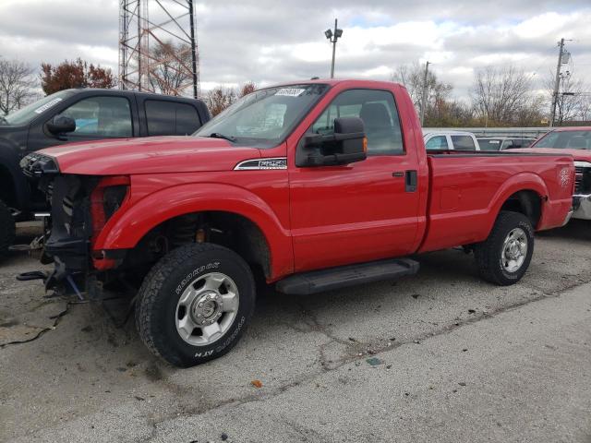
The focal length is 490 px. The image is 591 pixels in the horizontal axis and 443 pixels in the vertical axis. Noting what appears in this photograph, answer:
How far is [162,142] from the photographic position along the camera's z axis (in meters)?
3.52

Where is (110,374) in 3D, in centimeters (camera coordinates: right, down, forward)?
(-120, 99, 320)

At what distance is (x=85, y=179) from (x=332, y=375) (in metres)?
2.04

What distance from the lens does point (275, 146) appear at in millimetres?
3580

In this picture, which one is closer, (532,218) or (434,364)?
(434,364)

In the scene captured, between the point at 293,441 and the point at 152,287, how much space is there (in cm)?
127

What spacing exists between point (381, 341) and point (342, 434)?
1.31m

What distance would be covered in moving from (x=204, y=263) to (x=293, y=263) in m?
0.78

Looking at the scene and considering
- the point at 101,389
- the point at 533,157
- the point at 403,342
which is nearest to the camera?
the point at 101,389

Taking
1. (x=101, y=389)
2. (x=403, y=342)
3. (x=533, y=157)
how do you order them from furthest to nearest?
1. (x=533, y=157)
2. (x=403, y=342)
3. (x=101, y=389)

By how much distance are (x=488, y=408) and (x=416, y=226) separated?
182 centimetres

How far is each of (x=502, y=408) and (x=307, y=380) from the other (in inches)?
46.7

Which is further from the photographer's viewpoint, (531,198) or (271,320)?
(531,198)

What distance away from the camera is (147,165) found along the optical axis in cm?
303

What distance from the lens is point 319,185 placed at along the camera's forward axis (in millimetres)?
3701

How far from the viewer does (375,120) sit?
4.22 meters

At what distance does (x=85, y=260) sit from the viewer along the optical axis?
3109mm

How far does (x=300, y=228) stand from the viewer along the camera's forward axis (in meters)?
3.69

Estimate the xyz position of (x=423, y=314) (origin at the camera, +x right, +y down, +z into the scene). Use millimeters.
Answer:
(1160, 841, 4465)

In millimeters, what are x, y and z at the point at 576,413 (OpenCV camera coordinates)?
(1633, 1118, 2859)

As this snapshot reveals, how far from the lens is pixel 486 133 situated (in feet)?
90.9

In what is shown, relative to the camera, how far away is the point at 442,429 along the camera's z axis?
2686 mm

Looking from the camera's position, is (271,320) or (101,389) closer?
(101,389)
